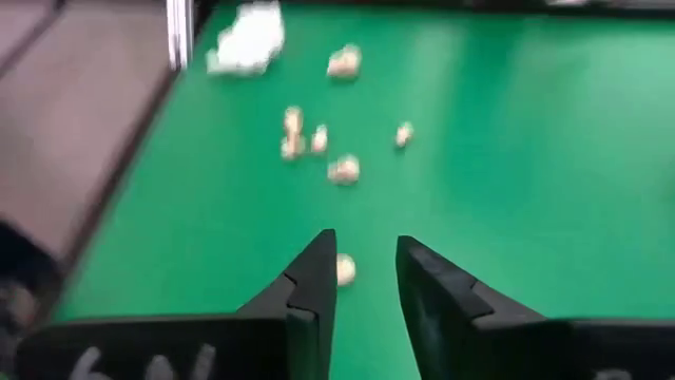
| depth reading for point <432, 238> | 25.8 cm |
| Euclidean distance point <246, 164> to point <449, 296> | 25.7 cm |
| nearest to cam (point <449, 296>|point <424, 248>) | point <449, 296> |
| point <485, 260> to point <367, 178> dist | 11.0 cm |
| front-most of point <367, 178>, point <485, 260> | point <485, 260> |
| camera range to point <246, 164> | 29.9 cm |
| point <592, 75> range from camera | 35.8 cm |
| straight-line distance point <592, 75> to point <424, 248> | 38.5 cm |
